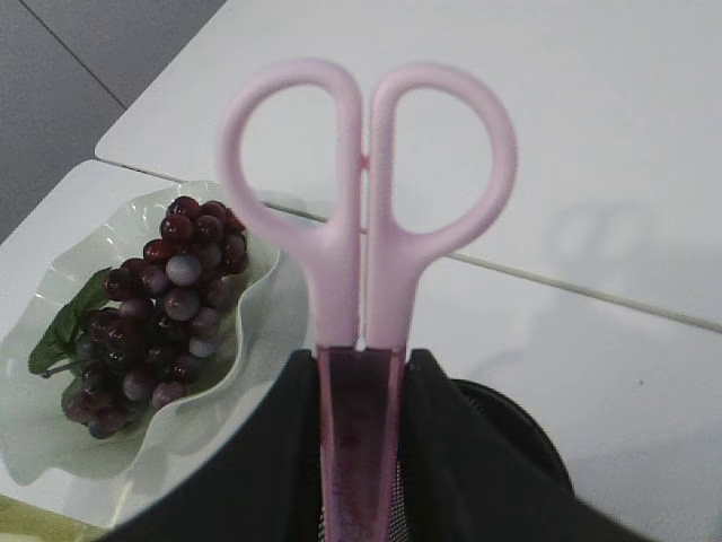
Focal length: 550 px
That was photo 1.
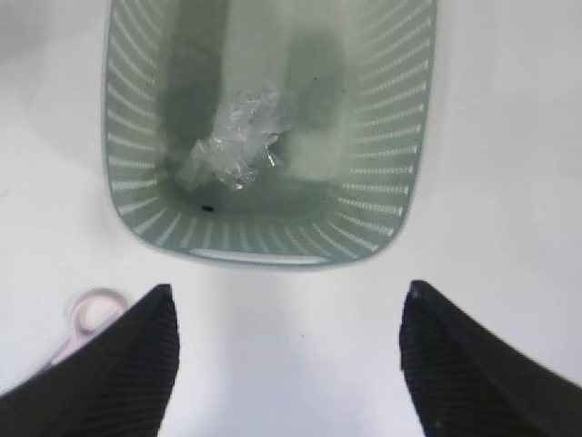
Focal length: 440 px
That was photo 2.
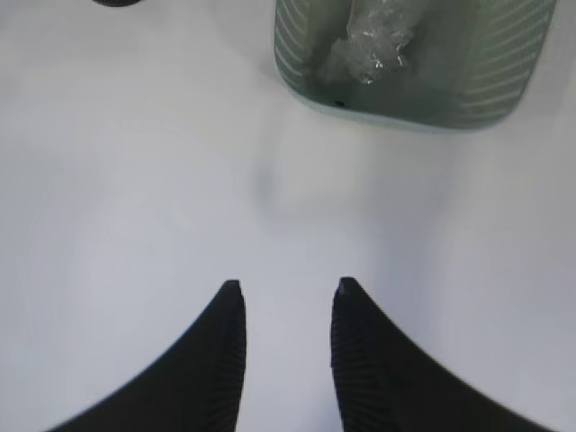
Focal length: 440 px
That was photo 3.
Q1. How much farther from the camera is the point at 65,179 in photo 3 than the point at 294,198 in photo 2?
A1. 68 mm

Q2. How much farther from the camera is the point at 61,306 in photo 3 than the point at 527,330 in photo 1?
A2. 77 mm

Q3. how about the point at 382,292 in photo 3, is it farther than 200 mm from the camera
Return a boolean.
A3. true

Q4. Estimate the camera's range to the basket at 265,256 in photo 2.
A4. 234 mm

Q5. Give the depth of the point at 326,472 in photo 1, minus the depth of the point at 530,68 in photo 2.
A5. -222 mm

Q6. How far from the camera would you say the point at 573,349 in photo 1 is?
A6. 278 mm

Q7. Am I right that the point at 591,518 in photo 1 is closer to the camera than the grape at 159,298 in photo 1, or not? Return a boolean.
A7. true

